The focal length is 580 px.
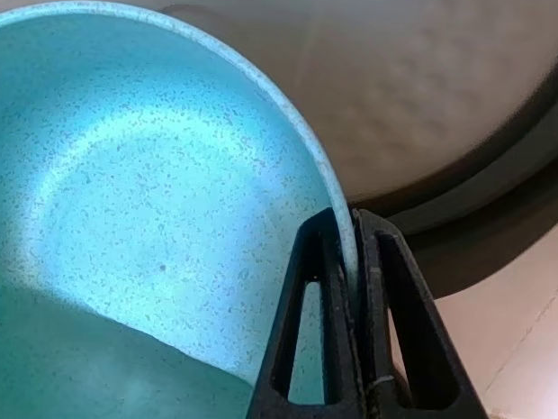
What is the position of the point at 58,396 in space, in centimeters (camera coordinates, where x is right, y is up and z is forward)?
(-6.6, -5.6, 16.9)

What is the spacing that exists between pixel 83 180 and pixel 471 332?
31.2 cm

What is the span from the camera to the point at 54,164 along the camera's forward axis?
0.575 ft

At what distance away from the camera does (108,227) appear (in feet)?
0.591

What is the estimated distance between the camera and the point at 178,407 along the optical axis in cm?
17.3

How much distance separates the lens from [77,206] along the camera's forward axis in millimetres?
180

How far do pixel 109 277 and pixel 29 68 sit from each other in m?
0.065

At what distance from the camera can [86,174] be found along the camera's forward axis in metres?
0.177

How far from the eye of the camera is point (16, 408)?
16.3 centimetres

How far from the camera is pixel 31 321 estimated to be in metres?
0.178

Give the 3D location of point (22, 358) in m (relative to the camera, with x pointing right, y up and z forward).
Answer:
(-0.077, -0.045, 0.172)

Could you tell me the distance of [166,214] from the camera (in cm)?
17.7

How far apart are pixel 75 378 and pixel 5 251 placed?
0.144 feet

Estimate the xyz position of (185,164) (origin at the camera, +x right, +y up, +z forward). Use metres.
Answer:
(-0.028, 0.013, 0.173)

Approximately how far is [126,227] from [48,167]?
2.9cm

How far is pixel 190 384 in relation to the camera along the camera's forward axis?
17.6 cm

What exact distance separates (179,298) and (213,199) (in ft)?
0.108

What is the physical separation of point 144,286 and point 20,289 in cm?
3.8
